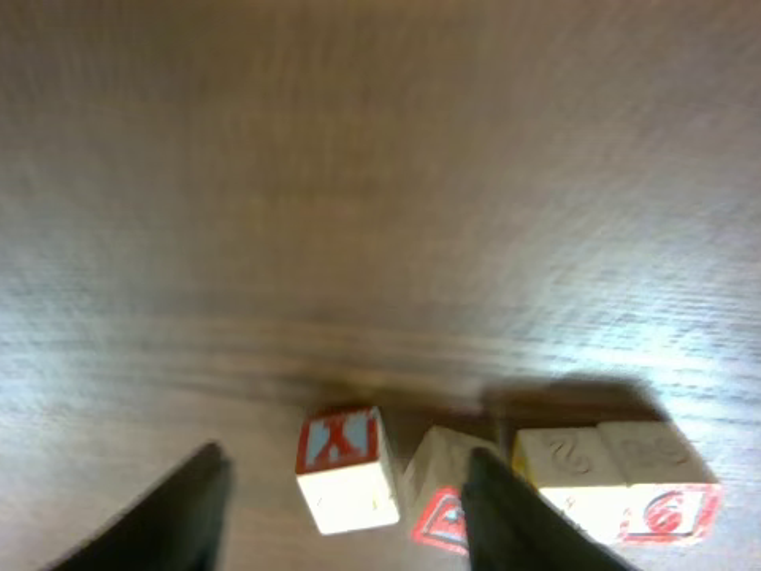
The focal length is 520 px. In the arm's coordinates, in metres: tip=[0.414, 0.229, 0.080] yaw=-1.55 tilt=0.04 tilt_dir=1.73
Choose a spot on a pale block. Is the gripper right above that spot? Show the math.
Pale block: at (563, 460)
Spot straight below the gripper: (355, 279)
Offset right in the image ≈ 0.075 m
Offset up in the image ≈ -0.061 m
Image right, in the arm's axes = (cos(yaw), sin(yaw)) = (cos(-1.55), sin(-1.55)) = (0.021, -1.000)
Image up, in the arm's axes = (-sin(yaw), cos(yaw)) = (1.000, 0.021)
Move = offset right * image right + offset up * image up = 0.075 * (0.021, -1.000) + (-0.061) * (1.000, 0.021) = (-0.059, -0.076) m
New position = tip + move = (0.414, 0.229) + (-0.059, -0.076) = (0.355, 0.153) m
Distance to move = sqrt((-0.059)^2 + (-0.076)^2) = 0.096 m
Lined up (within 0.02 m)? 0.096 >= 0.02, so no
